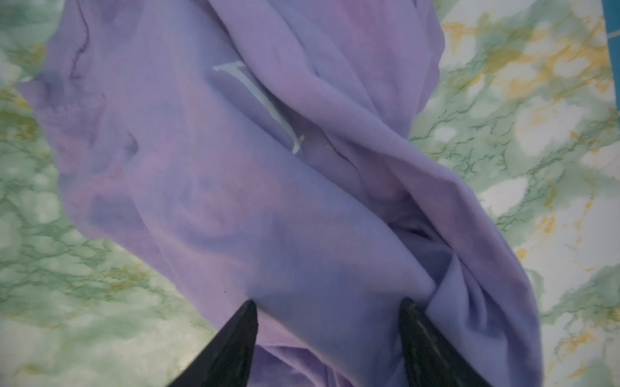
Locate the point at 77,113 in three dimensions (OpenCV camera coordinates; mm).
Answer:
(-157, -44, 136)

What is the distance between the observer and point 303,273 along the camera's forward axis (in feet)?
0.310

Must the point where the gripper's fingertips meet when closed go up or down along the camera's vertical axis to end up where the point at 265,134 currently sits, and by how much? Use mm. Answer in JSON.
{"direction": "up", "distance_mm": 73}

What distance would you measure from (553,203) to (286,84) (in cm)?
22.1

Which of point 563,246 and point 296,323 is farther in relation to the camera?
point 563,246

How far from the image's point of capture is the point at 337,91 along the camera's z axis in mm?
93

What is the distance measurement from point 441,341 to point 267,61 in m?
0.123

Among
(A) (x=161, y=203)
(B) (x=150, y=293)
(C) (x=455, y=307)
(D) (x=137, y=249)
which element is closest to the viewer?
(C) (x=455, y=307)

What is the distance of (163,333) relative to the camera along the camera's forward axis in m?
0.162

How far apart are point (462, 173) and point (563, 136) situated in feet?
0.288

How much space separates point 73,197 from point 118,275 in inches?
2.35

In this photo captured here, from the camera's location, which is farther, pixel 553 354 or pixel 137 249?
pixel 553 354

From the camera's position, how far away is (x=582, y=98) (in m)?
0.174

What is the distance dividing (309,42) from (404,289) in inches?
4.44

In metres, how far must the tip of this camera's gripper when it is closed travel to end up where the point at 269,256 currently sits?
0.033

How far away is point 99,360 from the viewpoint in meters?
0.161

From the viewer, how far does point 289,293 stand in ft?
0.310

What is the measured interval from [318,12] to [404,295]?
0.131m

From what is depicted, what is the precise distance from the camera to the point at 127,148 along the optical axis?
0.435 ft

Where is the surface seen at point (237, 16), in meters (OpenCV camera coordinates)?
(-0.040, -0.072, 0.097)

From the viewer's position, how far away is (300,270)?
95mm

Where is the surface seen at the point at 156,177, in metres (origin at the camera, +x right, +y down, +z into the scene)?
(-0.092, -0.005, 0.116)

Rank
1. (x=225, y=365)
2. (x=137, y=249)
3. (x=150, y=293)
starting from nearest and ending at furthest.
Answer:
(x=225, y=365), (x=137, y=249), (x=150, y=293)

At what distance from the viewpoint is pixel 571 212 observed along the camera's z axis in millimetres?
174

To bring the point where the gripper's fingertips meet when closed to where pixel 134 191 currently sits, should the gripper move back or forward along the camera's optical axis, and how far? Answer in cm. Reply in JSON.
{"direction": "forward", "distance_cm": 2.7}

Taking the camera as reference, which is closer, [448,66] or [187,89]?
[187,89]

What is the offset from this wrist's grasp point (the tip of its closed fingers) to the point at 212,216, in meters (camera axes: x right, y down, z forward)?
(-0.053, -0.038, 0.008)
